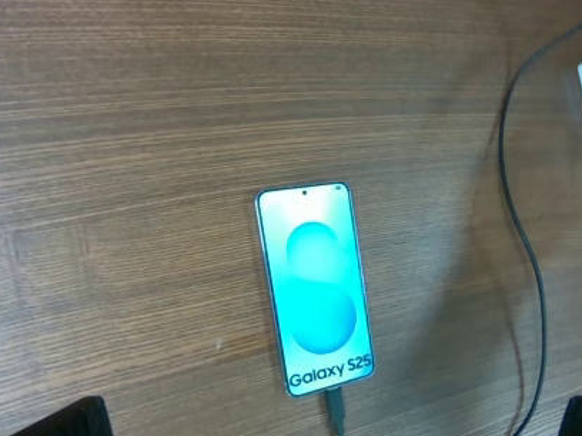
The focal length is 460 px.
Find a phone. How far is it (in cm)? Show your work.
Location: (307, 230)
Endpoints: (301, 187), (331, 386)
Size in the image = √((331 − 301)² + (386 − 187)²) = 201 px
Actual size ≈ 14.3 cm
Depth = focal length × actual size ÷ size in the image = 460 × 14.3 ÷ 201 = 32.7 cm
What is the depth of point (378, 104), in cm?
35.9
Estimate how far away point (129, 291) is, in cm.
28.7
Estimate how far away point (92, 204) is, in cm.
27.8
